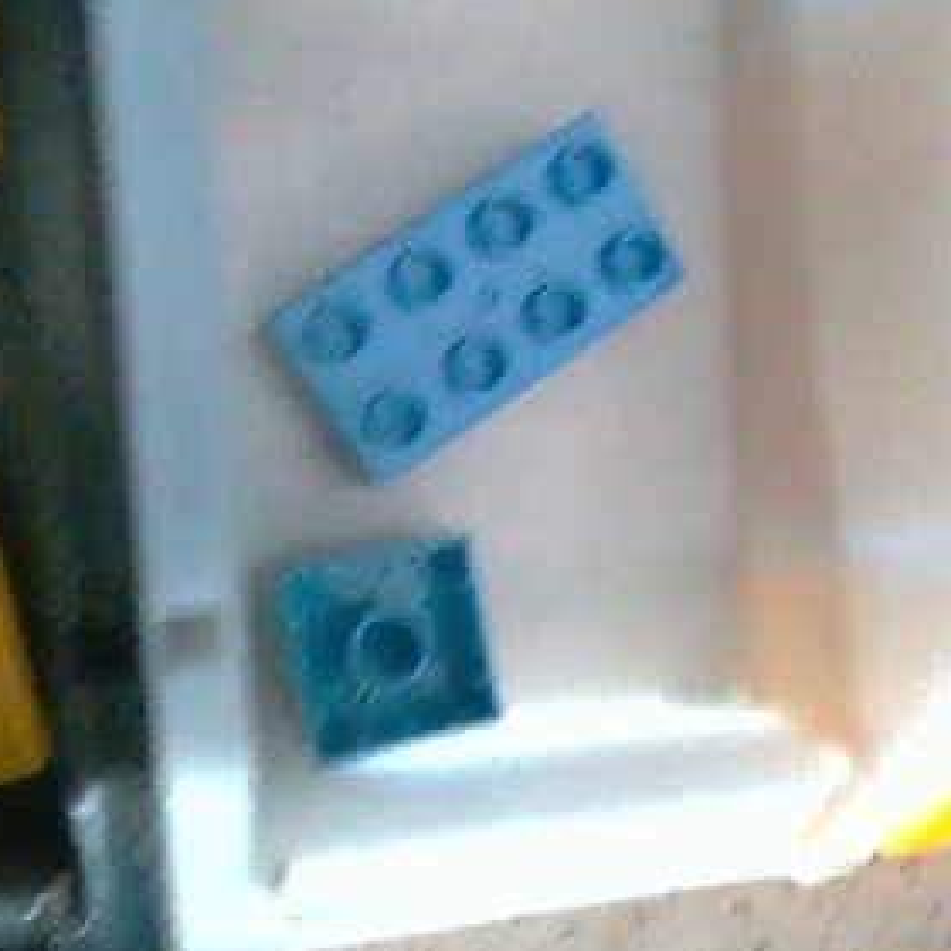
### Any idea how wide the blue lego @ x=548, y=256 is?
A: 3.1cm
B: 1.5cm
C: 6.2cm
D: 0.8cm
A

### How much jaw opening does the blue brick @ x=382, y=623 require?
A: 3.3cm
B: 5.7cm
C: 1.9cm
A

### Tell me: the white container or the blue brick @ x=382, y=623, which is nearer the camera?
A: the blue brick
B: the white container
A

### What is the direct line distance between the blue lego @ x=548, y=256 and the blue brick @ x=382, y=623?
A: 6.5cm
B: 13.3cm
A

